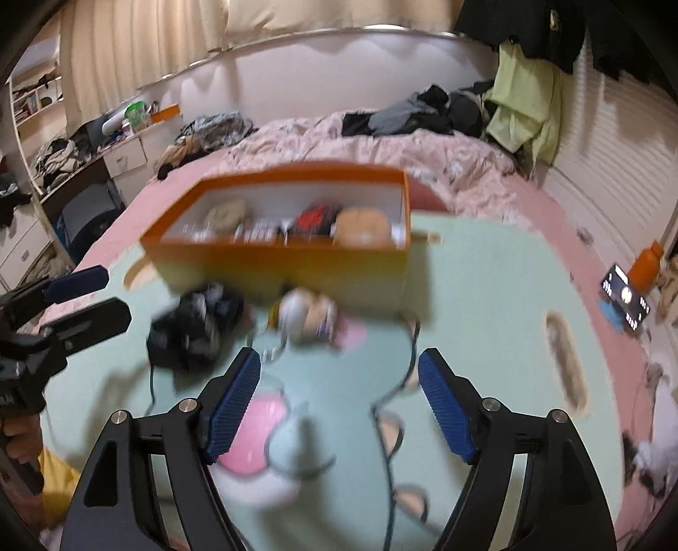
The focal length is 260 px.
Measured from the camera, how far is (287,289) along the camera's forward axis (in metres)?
0.183

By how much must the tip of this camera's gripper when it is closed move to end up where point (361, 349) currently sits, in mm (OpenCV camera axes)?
(16, 9, 47)

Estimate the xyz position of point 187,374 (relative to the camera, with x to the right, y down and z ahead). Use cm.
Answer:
(-11.4, 6.8, 16.8)

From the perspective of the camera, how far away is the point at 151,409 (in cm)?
14.5

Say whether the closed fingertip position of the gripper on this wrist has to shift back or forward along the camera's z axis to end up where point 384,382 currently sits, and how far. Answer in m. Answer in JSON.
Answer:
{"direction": "forward", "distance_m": 0.028}

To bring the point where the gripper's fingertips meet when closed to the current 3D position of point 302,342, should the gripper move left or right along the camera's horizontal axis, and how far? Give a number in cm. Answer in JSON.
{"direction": "left", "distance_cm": 2.6}

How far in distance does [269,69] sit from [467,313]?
147.5cm

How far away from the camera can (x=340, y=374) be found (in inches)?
6.50

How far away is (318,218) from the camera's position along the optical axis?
243 mm

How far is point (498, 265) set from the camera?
0.734 feet

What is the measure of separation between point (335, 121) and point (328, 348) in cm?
101.9

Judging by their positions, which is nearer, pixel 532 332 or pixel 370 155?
pixel 532 332

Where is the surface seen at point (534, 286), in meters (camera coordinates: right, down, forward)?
(0.190, 0.002, 0.200)

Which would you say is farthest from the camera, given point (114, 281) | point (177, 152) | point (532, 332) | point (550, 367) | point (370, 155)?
point (177, 152)

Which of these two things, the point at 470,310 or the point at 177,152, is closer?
the point at 470,310

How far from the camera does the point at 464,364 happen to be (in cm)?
15.9

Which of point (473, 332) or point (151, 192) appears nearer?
point (473, 332)

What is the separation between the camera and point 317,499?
108 millimetres

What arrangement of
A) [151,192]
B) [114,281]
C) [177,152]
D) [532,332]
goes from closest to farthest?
1. [532,332]
2. [114,281]
3. [151,192]
4. [177,152]

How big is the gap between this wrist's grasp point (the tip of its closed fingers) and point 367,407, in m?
0.046

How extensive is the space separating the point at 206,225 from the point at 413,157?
0.526m

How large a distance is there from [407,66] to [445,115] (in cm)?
40.3

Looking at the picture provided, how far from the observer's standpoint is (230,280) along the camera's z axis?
7.76 inches

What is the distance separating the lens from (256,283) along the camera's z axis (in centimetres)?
19.3

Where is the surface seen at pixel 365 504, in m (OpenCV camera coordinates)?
(0.016, 0.120, 0.104)

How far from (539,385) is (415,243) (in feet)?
0.579

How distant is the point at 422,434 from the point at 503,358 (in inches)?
3.27
